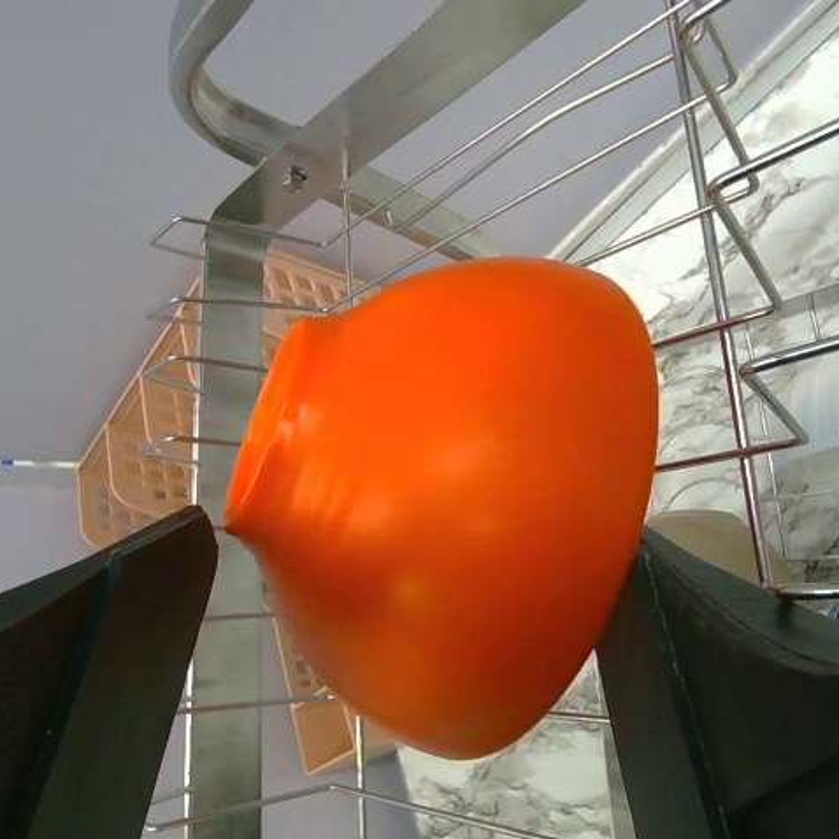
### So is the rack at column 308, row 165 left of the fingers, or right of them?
Left.

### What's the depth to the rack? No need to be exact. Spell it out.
Twenty-five centimetres.

